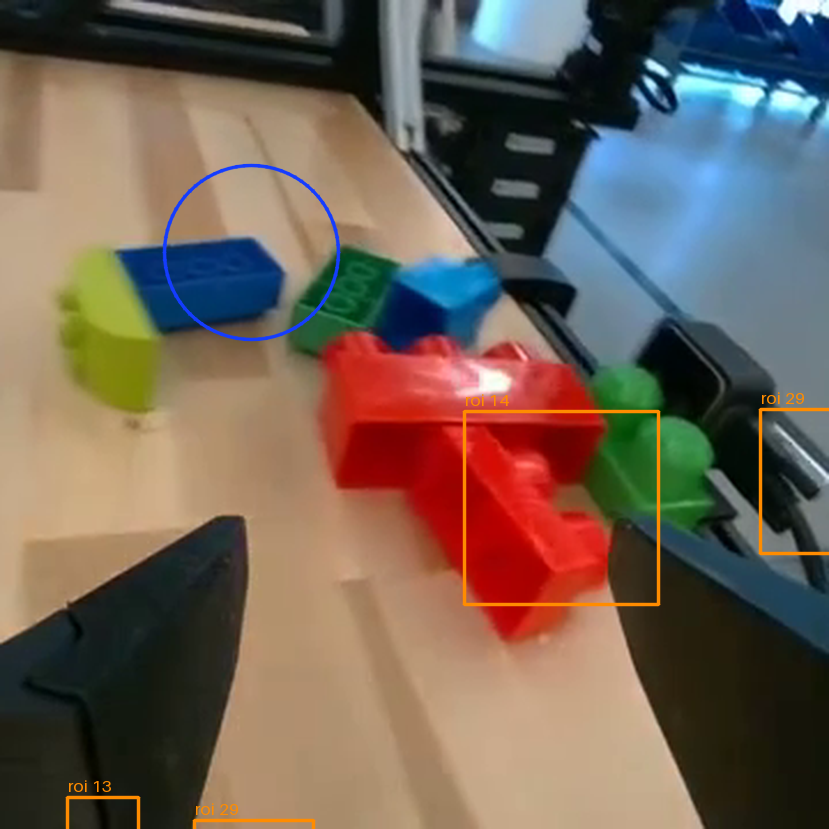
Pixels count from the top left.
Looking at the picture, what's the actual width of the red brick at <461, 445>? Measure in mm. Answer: 43 millimetres.
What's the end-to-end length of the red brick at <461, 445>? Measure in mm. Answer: 68 millimetres.
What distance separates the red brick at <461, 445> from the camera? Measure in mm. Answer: 240 millimetres.
